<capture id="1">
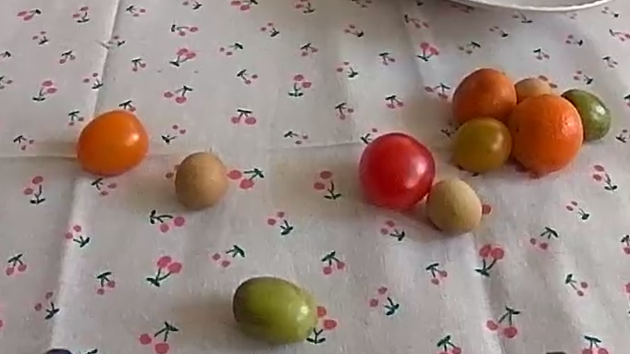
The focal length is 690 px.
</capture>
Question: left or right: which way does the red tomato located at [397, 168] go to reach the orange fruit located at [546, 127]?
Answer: right

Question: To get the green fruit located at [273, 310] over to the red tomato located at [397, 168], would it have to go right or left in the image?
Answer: right

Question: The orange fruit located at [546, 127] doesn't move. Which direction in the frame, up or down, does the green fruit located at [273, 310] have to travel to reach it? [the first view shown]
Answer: up

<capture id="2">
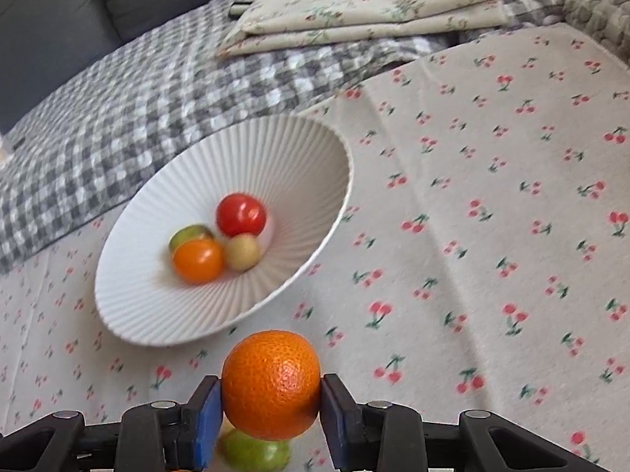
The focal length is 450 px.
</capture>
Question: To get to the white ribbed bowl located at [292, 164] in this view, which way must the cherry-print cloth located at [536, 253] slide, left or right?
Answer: left

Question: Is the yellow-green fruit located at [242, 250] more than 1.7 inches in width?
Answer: no

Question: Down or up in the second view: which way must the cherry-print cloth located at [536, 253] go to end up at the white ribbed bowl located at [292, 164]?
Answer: up

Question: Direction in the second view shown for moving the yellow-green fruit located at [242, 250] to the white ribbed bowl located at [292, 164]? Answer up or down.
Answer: up

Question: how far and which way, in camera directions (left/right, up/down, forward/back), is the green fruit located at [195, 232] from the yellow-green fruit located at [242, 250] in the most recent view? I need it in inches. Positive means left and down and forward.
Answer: 1.4, -0.6, 1.2

